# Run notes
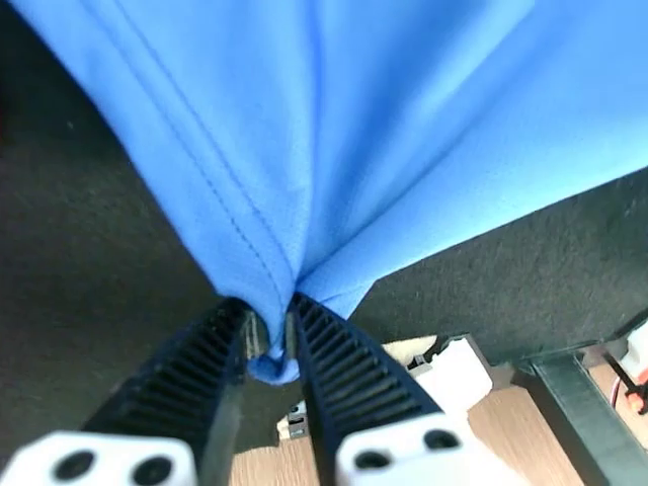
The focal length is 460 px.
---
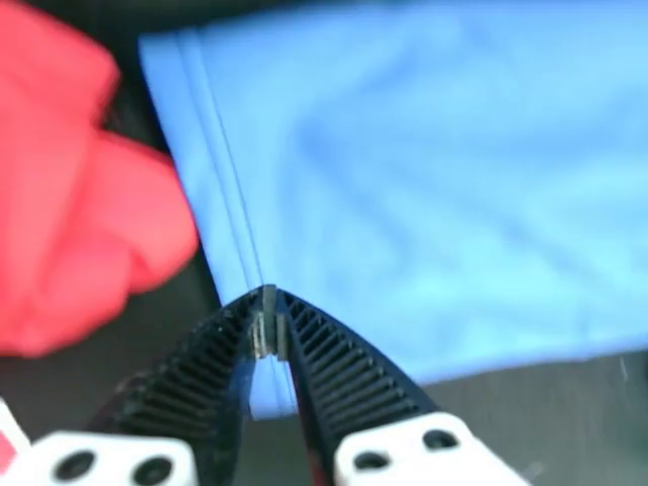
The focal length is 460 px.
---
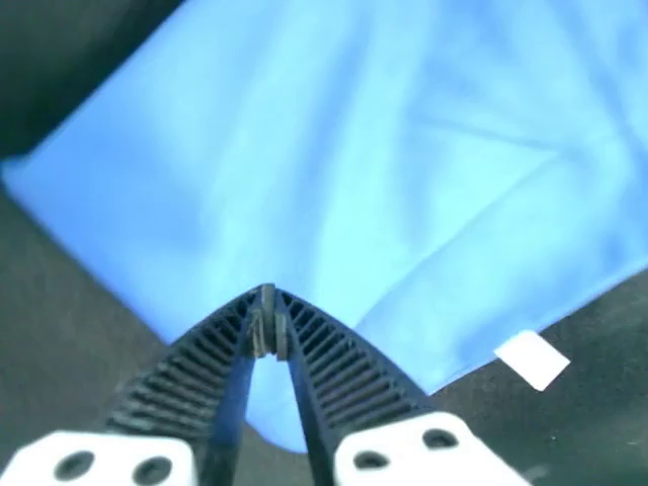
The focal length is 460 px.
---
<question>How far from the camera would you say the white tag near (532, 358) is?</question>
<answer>18.6 cm.</answer>
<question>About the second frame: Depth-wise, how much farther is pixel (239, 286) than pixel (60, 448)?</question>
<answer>14.7 cm.</answer>
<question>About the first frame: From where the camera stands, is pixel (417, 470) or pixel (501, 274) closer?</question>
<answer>Pixel (417, 470).</answer>
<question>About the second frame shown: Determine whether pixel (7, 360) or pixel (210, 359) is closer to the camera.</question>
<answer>Pixel (210, 359).</answer>
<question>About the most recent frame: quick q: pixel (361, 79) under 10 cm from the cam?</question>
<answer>Nope.</answer>
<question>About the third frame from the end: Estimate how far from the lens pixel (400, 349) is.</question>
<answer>23.6 cm.</answer>
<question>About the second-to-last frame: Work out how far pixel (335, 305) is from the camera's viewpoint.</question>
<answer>22.7 cm.</answer>
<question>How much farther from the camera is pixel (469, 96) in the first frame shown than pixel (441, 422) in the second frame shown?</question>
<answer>5.0 cm.</answer>
